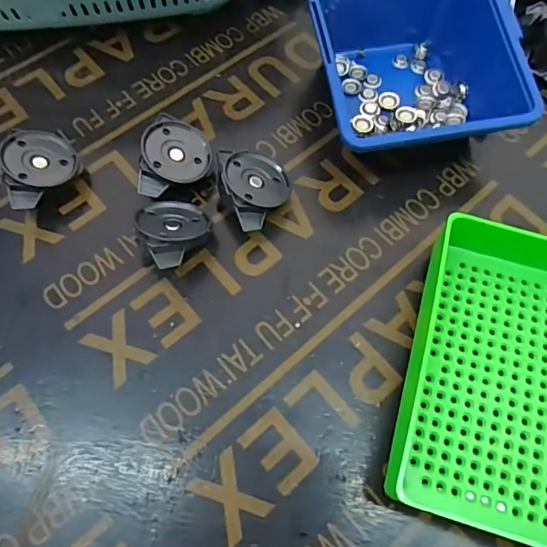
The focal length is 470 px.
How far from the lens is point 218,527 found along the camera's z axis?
22.2 centimetres

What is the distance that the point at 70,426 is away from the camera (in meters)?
0.239

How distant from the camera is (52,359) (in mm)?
253

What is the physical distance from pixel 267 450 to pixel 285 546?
43 millimetres

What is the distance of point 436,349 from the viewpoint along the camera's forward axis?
24.7 cm

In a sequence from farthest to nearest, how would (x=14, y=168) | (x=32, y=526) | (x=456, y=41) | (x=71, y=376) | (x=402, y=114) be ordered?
(x=456, y=41) > (x=402, y=114) > (x=14, y=168) > (x=71, y=376) > (x=32, y=526)

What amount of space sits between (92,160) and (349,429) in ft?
0.754

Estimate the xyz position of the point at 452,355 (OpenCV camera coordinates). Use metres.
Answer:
(0.094, 0.043, 0.245)

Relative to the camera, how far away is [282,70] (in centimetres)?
34.4

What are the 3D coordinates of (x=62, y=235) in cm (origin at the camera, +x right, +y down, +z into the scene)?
(-12.9, -2.3, 28.6)

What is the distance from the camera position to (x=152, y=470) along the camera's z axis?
0.232 m

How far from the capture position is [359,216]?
0.964 ft

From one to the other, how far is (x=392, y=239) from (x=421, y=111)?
98 mm

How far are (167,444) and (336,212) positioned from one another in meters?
0.167

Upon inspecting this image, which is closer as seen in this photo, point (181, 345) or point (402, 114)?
point (181, 345)

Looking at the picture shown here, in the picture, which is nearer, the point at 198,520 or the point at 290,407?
the point at 198,520

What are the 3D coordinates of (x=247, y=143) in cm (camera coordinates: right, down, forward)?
(-1.8, -8.8, 31.6)

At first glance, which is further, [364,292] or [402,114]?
[402,114]

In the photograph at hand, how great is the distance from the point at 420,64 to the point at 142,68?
0.676ft

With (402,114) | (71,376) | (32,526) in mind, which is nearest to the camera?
(32,526)

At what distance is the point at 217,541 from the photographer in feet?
0.720

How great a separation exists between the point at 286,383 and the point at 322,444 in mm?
36

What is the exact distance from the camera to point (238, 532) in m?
0.221
